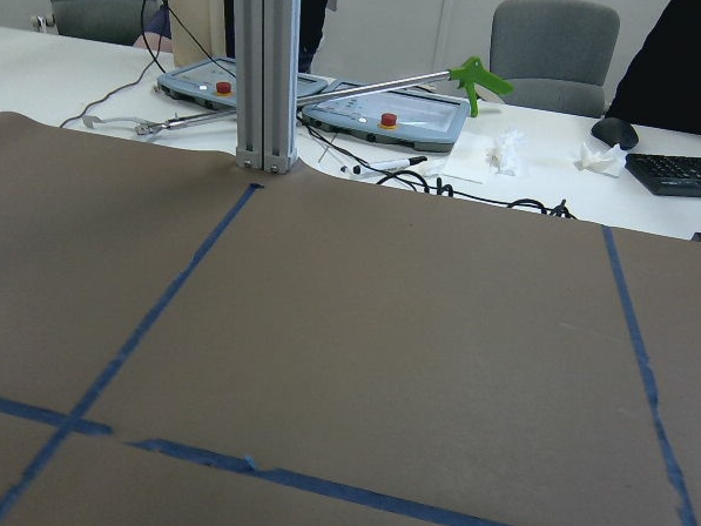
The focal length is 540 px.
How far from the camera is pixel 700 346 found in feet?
1.53

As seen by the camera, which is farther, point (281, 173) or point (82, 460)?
point (281, 173)

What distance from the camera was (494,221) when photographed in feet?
1.99

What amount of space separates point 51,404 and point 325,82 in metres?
0.93

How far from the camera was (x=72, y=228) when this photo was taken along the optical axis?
52.5 cm

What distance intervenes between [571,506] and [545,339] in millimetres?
152

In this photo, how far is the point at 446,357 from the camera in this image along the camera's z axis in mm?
428

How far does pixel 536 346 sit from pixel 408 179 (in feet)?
1.58

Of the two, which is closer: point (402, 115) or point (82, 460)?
point (82, 460)

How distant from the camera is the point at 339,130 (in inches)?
39.80

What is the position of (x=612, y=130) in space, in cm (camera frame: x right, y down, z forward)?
(52.0, -26.3, 108.0)

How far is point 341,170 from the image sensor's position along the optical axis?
891 mm

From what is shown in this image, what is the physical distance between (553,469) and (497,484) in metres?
0.04

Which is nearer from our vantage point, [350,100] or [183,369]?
[183,369]

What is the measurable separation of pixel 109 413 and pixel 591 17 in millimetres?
1873

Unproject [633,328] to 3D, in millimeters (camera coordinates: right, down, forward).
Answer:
(249, 57, 478)

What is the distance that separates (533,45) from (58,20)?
180.0cm

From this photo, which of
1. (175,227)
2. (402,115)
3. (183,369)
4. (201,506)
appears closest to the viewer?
(201,506)

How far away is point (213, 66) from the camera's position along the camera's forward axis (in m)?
1.18

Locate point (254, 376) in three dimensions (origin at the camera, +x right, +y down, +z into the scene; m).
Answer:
(-0.070, 0.083, 0.395)

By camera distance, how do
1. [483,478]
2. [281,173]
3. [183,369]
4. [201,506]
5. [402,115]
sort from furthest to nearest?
[402,115] → [281,173] → [183,369] → [483,478] → [201,506]

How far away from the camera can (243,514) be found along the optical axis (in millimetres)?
311

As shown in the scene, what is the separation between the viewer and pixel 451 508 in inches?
12.79
